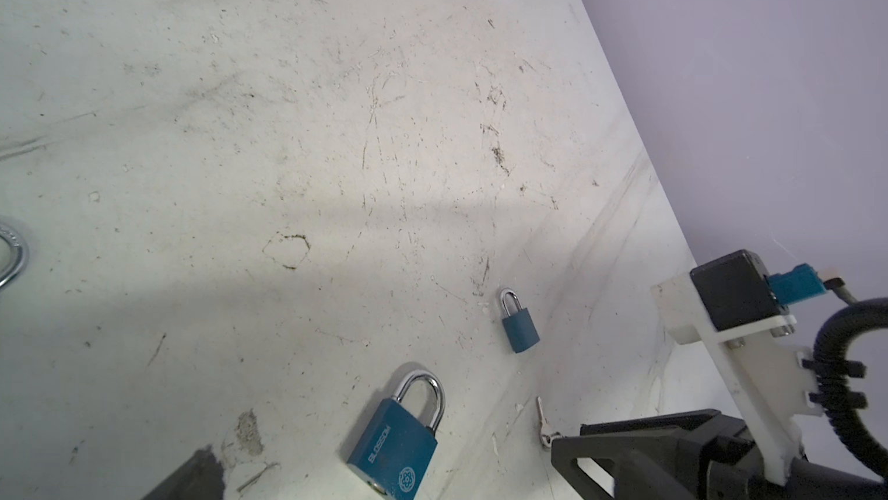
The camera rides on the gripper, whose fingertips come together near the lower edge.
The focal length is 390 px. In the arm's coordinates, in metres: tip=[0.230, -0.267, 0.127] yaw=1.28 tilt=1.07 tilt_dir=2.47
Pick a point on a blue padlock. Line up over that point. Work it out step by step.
Blue padlock: pixel (394, 453)
Where the gripper would land: (278, 479)
Error right in the picture ≈ 0.049 m
Error up in the picture ≈ 0.011 m
Picture right, in the arm's axes = (cos(yaw), sin(yaw)) = (cos(1.28), sin(1.28)) = (0.287, 0.958)
Picture up, in the arm's axes = (-sin(yaw), cos(yaw)) = (-0.958, 0.287)
Move = error right × picture right + error up × picture up = 0.049 × (0.287, 0.958) + 0.011 × (-0.958, 0.287) = (0.004, 0.050) m
Target = tip + move = (0.230, -0.267) + (0.004, 0.050) = (0.234, -0.217) m
Distance to move = √(0.004² + 0.050²) = 0.050 m
Lined up already (within 0.02 m)? 0.050 ≥ 0.02, so no
